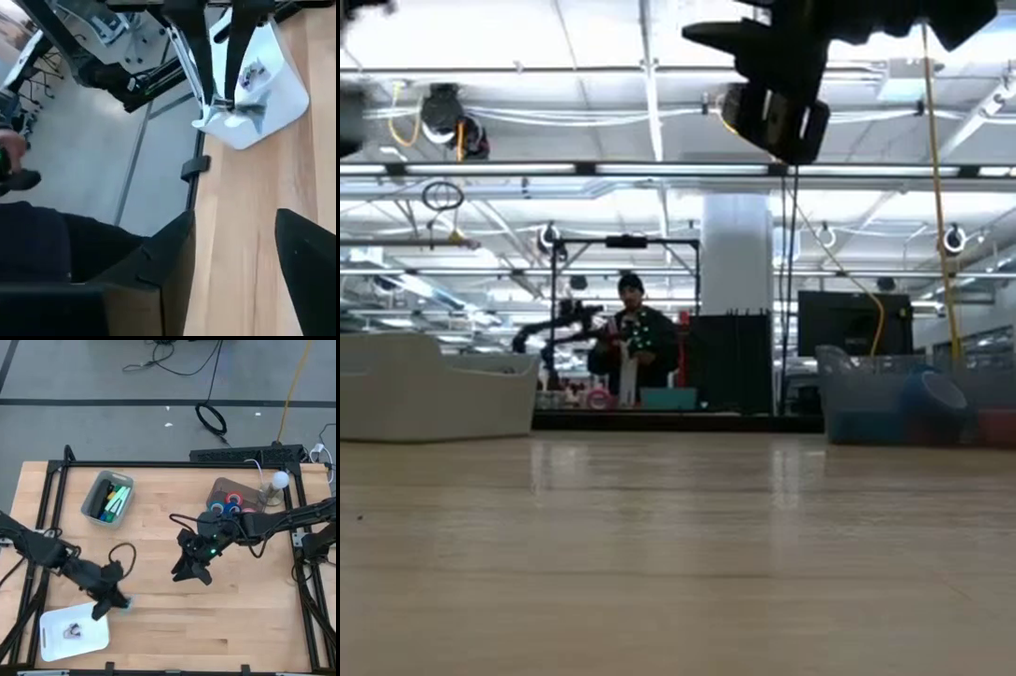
Operator: Does the TCP fall short of the white tray @ (x=279, y=104) after 40 centimeters along its heading? Answer in JSON.
Robot: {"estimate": false}
Operator: Quick one: lateral offset from the jaws to the white tray @ (x=279, y=104)? (in centimeters) Answer in JSON. Positive means right.
Robot: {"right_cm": 7.6}
